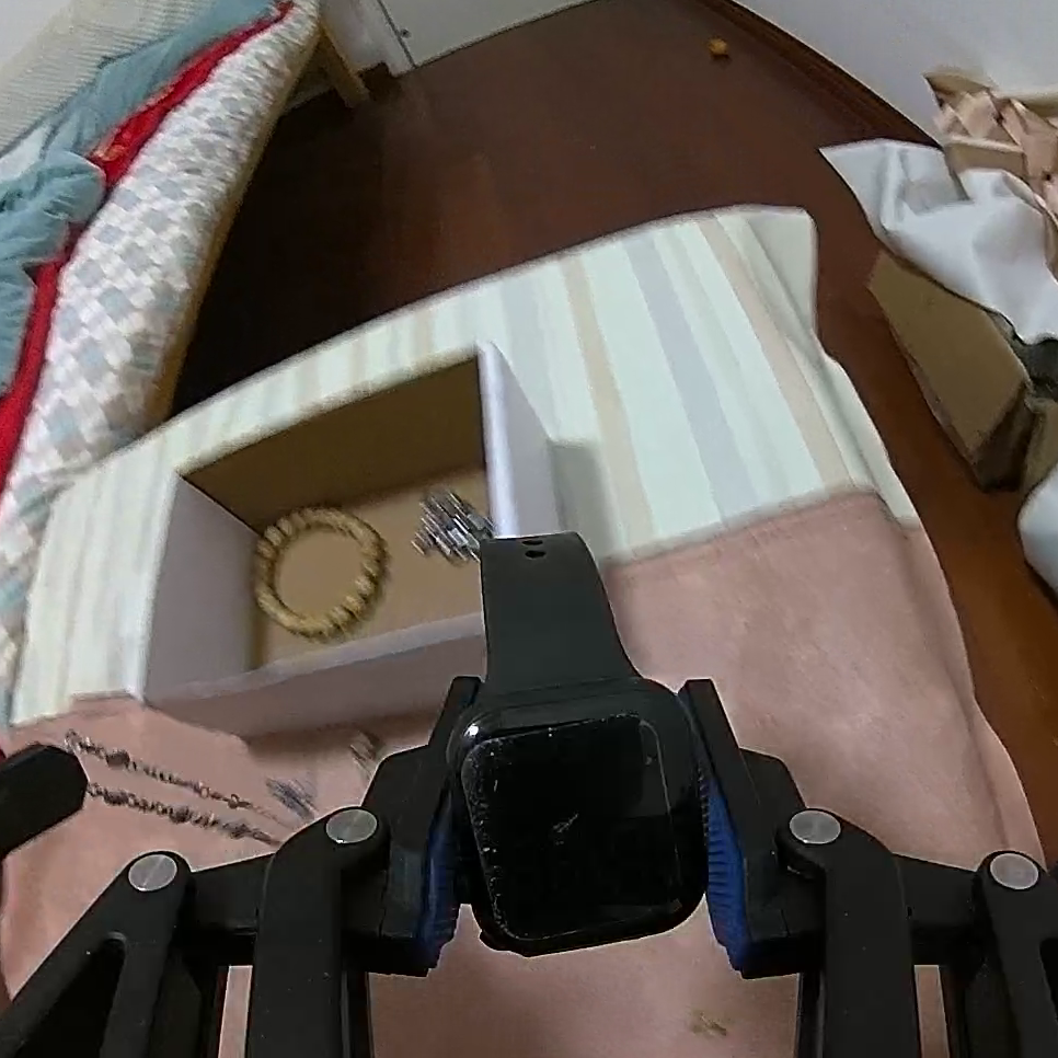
Query: Could you check if the black smartwatch is to the left or right of the box at x=1009, y=430 in this image?
Result: Left
Query: Is the box at x=1009, y=430 found to the left or right of the patterned cloth at x=133, y=273 in this wrist-cam image?
Result: Right
Query: With the gripper fingers opening to 7.5 centimetres, is the black smartwatch too wide to fit between them?
Result: No
